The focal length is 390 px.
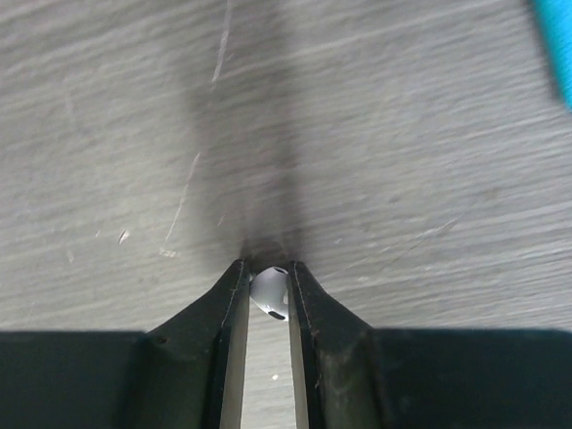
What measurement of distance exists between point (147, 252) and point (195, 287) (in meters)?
0.024

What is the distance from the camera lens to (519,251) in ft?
0.478

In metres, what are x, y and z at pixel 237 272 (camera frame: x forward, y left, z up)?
(0.125, 0.016, -0.019)

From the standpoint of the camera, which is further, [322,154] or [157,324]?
[157,324]

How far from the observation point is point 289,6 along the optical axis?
10.7 cm

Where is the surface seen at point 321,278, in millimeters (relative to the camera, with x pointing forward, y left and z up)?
(152, -14, -25)

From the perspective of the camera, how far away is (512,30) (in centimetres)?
11.0

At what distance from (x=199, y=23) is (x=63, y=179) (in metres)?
0.072

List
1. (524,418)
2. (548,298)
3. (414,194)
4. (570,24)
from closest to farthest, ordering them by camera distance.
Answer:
(524,418)
(570,24)
(414,194)
(548,298)

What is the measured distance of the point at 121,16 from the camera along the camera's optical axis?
108 mm

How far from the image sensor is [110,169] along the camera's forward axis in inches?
5.14

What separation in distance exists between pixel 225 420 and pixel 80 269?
0.110 meters

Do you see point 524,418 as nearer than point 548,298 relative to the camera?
Yes

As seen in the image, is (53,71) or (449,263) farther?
(449,263)

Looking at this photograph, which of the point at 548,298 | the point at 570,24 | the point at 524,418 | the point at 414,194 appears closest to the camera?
the point at 524,418

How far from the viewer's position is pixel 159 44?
112 millimetres

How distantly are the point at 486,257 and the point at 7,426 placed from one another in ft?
0.505

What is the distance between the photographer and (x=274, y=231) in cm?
14.2

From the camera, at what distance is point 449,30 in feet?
0.362

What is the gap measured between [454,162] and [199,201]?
88mm

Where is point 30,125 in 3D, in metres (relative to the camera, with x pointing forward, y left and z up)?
(0.123, 0.084, 0.029)

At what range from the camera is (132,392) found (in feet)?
0.110

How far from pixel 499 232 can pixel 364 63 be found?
0.080 m
